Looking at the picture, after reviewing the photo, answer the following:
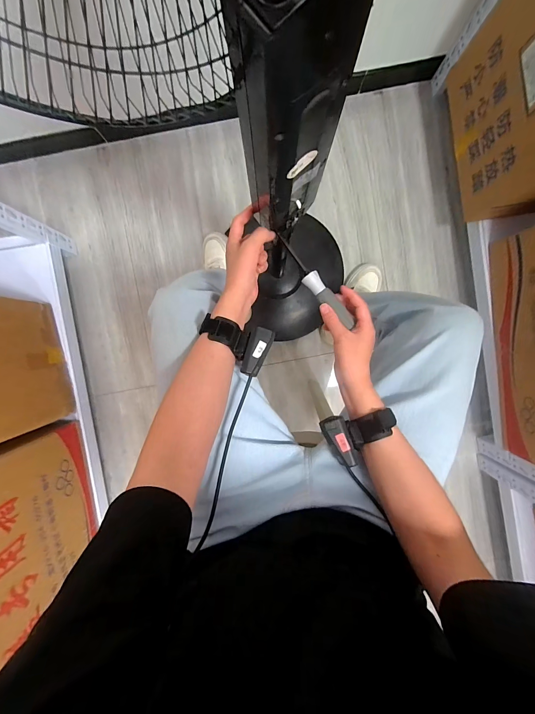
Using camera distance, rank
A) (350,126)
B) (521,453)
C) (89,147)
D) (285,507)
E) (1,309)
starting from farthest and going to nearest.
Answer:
(350,126)
(89,147)
(521,453)
(1,309)
(285,507)

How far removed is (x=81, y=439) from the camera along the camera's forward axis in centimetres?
84.1

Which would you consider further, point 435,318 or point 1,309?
point 1,309

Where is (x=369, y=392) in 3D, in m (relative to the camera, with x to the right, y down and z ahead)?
(0.139, 0.048, 0.408)

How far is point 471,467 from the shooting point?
972 millimetres

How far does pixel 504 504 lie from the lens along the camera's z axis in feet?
2.88

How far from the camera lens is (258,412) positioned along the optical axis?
1.501 feet

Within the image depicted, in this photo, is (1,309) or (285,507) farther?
(1,309)

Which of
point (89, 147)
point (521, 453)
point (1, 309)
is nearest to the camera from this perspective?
point (1, 309)

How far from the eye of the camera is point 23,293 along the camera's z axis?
82.8 cm

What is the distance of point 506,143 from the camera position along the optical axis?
67.2cm

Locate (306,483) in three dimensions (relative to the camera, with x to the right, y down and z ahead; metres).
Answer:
(0.055, 0.179, 0.425)

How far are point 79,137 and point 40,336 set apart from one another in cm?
63.7

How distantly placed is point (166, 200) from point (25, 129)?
44.9 centimetres

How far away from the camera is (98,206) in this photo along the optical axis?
3.135 feet

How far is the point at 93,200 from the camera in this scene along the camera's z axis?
3.137 feet

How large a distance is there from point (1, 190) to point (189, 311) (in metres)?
1.03

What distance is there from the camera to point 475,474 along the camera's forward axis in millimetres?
957

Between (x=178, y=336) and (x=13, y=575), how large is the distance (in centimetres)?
62.9

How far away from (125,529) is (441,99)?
1.35 meters

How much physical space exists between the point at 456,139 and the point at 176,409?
40.14 inches

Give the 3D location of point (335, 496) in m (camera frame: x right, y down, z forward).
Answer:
(0.096, 0.195, 0.419)
